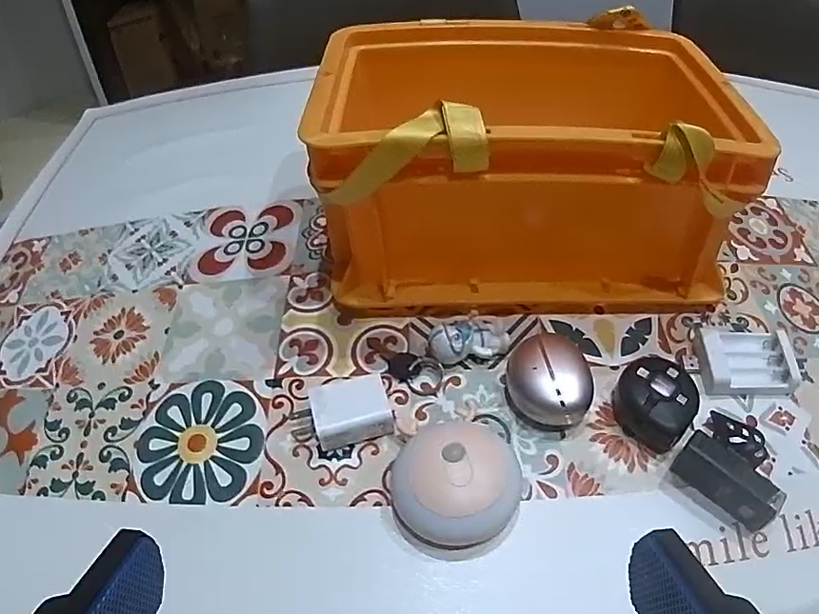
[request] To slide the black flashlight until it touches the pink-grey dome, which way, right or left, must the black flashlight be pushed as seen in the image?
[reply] left
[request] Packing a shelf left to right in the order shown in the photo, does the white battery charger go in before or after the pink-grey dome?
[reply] after
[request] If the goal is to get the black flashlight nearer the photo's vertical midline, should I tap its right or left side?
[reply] right
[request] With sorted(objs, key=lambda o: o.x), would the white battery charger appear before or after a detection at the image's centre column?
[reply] after
